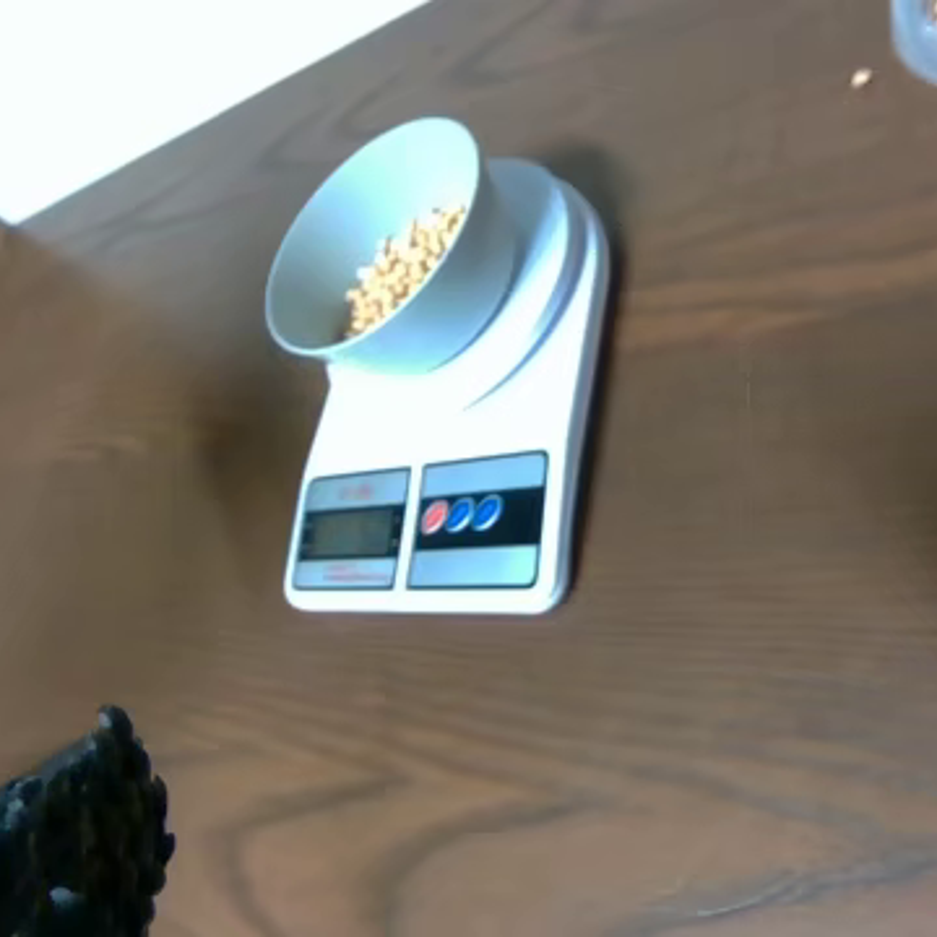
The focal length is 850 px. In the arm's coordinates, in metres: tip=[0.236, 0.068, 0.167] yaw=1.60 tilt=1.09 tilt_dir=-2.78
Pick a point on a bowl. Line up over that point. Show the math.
Bowl: pixel (415, 170)
Where the gripper would land: (903, 905)
Gap right in the picture ≈ -0.133 m
Gap up in the picture ≈ 0.300 m
Picture right, in the arm's axes = (cos(yaw), sin(yaw)) = (cos(1.60), sin(1.60)) = (-0.029, 1.000)
Picture up, in the arm's axes = (-sin(yaw), cos(yaw)) = (-1.000, -0.029)
Move = gap right * picture right + gap up * picture up = -0.133 * (-0.029, 1.000) + 0.300 * (-1.000, -0.029) = (-0.296, -0.142) m
New position = tip + move = (0.236, 0.068) + (-0.296, -0.142) = (-0.060, -0.074) m
Length of the move = sqrt((-0.296)^2 + (-0.142)^2) = 0.328 m
Already lined up (within 0.02 m)? 0.328 >= 0.02, so no
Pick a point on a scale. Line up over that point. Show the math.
Scale: pixel (433, 532)
Where the gripper would land: (903, 905)
Gap right in the picture ≈ -0.154 m
Gap up in the picture ≈ 0.145 m
Picture right, in the arm's axes = (cos(yaw), sin(yaw)) = (cos(1.60), sin(1.60)) = (-0.029, 1.000)
Picture up, in the arm's axes = (-sin(yaw), cos(yaw)) = (-1.000, -0.029)
Move = gap right * picture right + gap up * picture up = -0.154 * (-0.029, 1.000) + 0.145 * (-1.000, -0.029) = (-0.141, -0.158) m
New position = tip + move = (0.236, 0.068) + (-0.141, -0.158) = (0.095, -0.090) m
Length of the move = sqrt((-0.141)^2 + (-0.158)^2) = 0.212 m
Already lined up (within 0.02 m)? 0.212 >= 0.02, so no
